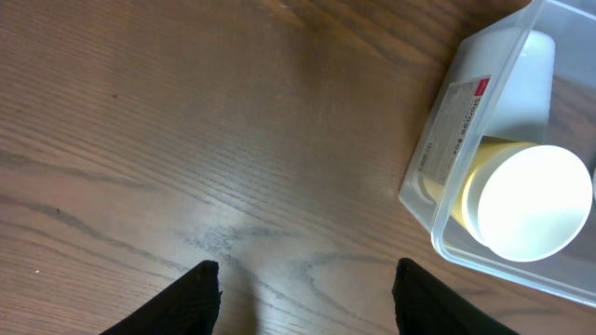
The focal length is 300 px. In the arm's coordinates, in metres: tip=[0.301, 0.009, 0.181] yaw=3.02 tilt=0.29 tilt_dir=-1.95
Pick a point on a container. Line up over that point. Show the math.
Container: pixel (560, 274)
Where the gripper would land: (283, 168)
Error right in the image ≈ 0.219 m
Error up in the image ≈ -0.073 m
Image right, in the arm's axes = (cos(yaw), sin(yaw)) = (cos(3.02), sin(3.02)) = (-0.993, 0.121)
Image up, in the arm's axes = (-sin(yaw), cos(yaw)) = (-0.121, -0.993)
Move = error right × image right + error up × image up = 0.219 × (-0.993, 0.121) + (-0.073) × (-0.121, -0.993) = (-0.209, 0.099) m
Goal = tip + move = (0.301, 0.009) + (-0.209, 0.099) = (0.092, 0.108) m
Distance to move = √((-0.209)² + 0.099²) = 0.231 m
Lined up already (within 0.02 m)? 0.231 ≥ 0.02, so no
